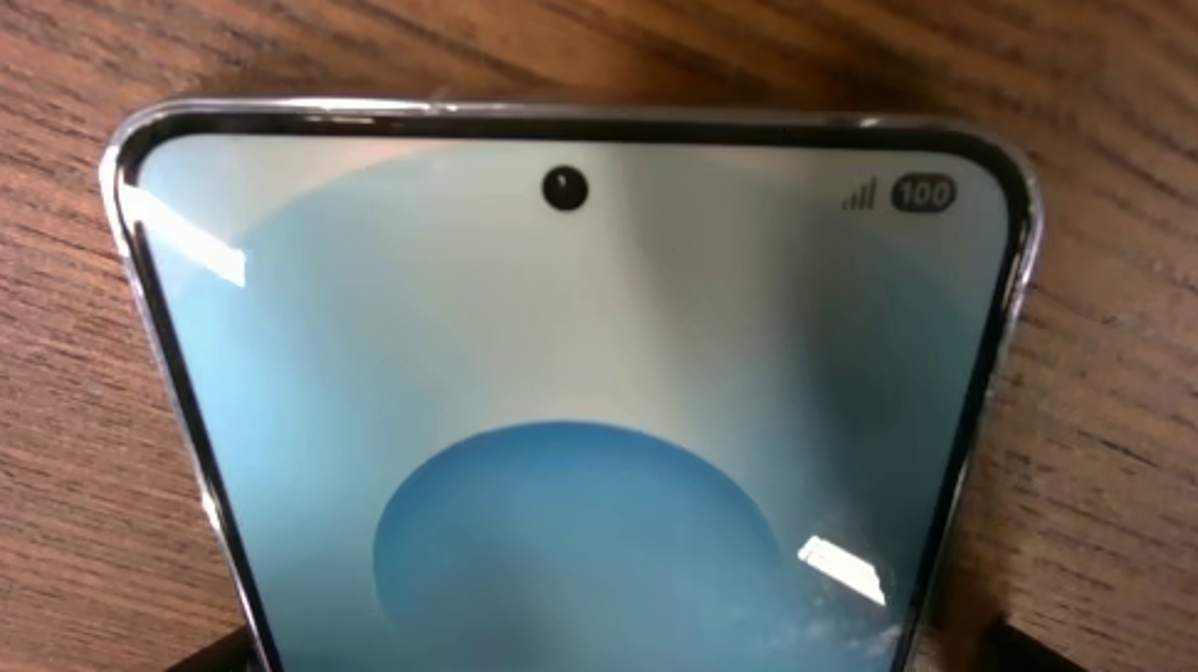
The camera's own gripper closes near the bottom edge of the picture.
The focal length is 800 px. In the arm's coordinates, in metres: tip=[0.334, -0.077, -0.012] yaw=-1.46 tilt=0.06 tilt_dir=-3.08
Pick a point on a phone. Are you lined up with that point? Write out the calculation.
Phone: at (579, 349)
Going straight down, the gripper lands at: (635, 664)
Offset right in the picture ~ -0.004 m
Offset up in the picture ~ 0.044 m
Picture right, in the arm's axes = (cos(yaw), sin(yaw)) = (cos(-1.46), sin(-1.46)) = (0.111, -0.994)
Picture up, in the arm's axes = (-sin(yaw), cos(yaw)) = (0.994, 0.111)
Move = offset right * picture right + offset up * picture up = -0.004 * (0.111, -0.994) + 0.044 * (0.994, 0.111) = (0.043, 0.009) m
Target = tip + move = (0.334, -0.077) + (0.043, 0.009) = (0.377, -0.068) m
Length of the move = sqrt(0.043**2 + 0.009**2) = 0.044 m
Lined up (within 0.02 m)? 0.044 >= 0.02, so no
